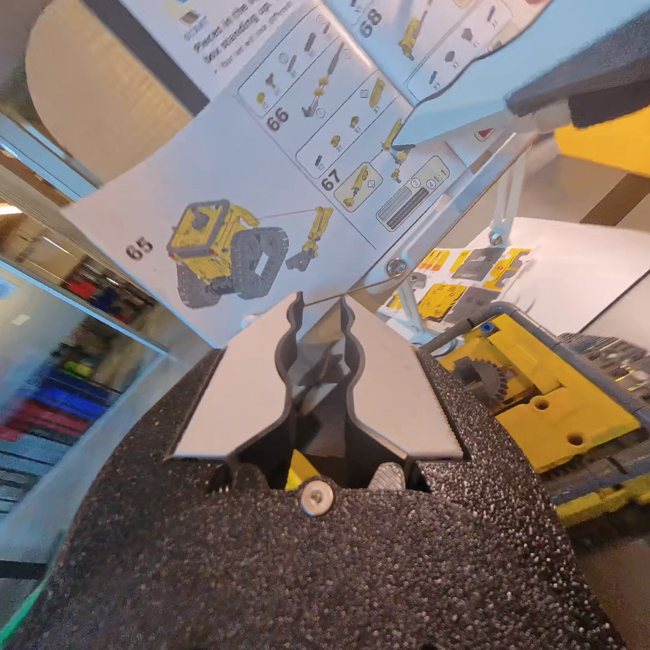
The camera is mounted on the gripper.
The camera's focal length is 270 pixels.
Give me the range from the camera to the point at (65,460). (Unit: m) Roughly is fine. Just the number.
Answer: 3.5
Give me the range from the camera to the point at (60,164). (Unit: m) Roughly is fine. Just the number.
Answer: 2.5
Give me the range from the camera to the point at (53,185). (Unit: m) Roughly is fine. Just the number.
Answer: 2.6
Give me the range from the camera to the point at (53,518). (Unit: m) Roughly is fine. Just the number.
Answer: 2.6
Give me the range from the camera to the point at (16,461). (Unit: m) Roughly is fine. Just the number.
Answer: 3.4
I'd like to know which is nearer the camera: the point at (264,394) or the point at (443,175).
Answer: point at (264,394)
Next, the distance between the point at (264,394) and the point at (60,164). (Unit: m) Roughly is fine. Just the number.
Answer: 3.8
